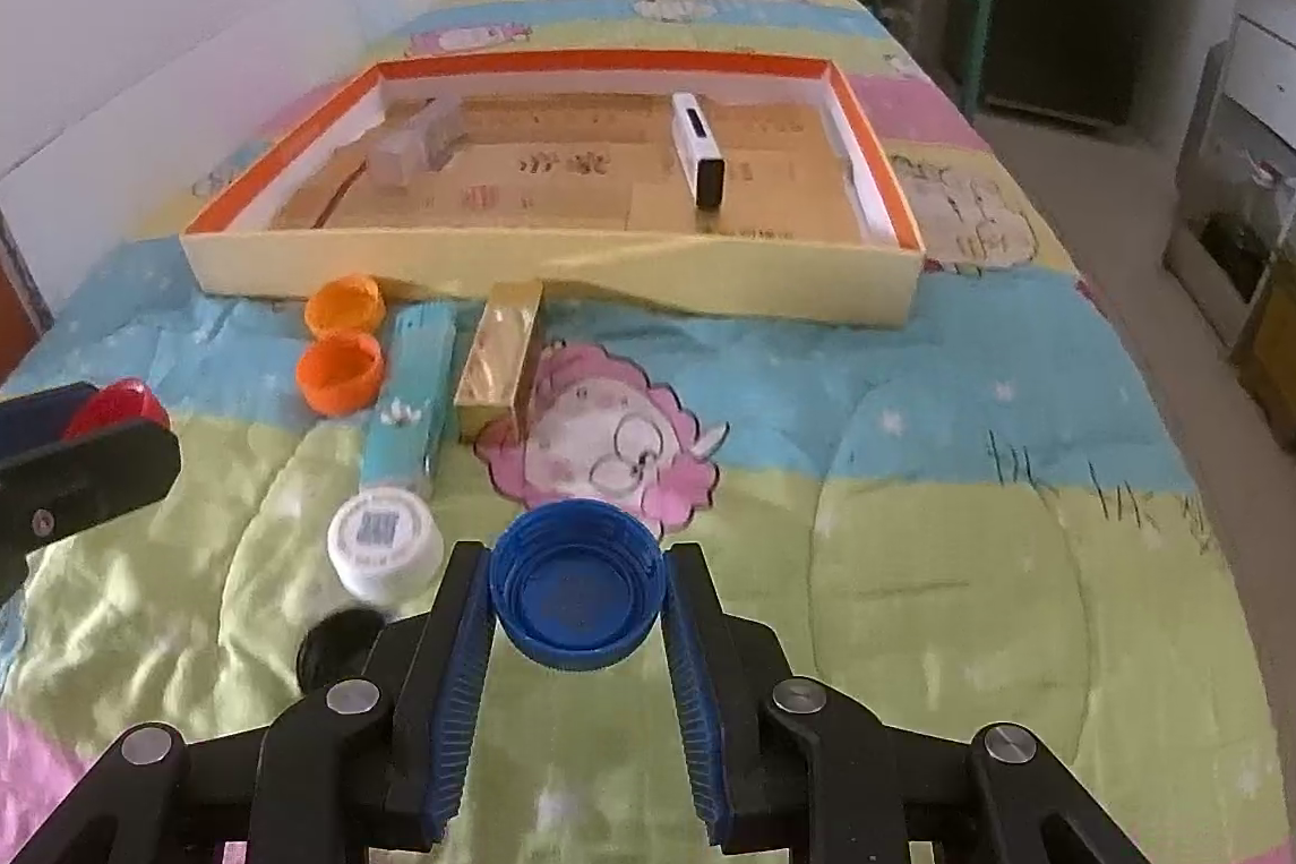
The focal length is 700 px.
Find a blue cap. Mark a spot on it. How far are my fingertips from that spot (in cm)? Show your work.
Where the fingertips would meet: pixel (587, 574), depth ≈ 12.9 cm
Blue cap: pixel (580, 579), depth ≈ 12.0 cm
Ahead = object depth - fingertip depth = 12.0 - 12.9 = -0.9 cm
Right of the fingertips ≈ -0.1 cm
Down from the fingertips ≈ -0.2 cm
Total distance = √(ahead² + right² + down²) = √((-0.9)² + (-0.1)² + (-0.2)²) = 0.9 cm
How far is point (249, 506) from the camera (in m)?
0.197
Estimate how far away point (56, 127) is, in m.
0.283
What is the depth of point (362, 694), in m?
0.075
